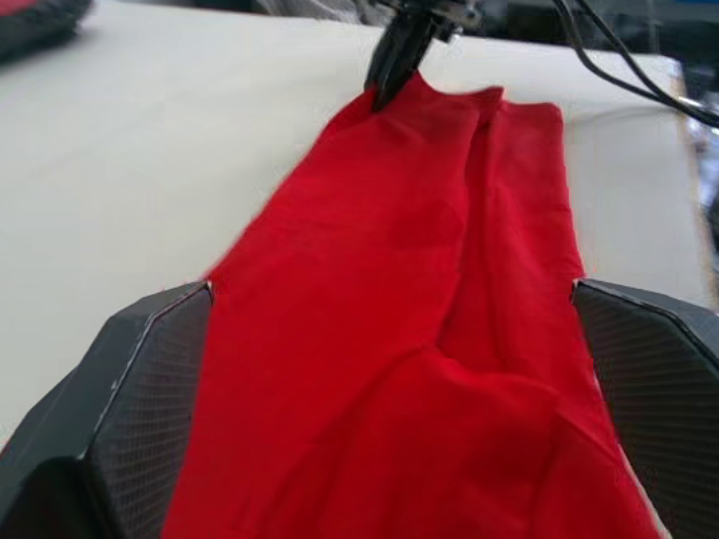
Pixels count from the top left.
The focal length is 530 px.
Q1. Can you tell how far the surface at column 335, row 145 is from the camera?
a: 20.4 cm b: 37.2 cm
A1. b

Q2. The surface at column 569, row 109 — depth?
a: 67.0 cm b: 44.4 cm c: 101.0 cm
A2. b

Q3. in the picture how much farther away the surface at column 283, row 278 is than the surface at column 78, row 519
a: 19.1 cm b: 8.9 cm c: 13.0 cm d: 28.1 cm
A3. a

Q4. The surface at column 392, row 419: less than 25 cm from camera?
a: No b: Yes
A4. b

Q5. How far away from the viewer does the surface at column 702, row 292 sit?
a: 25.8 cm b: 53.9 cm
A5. a

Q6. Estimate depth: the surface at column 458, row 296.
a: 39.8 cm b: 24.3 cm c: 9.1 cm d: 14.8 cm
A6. b

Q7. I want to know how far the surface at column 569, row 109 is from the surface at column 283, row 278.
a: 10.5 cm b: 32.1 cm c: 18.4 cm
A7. b

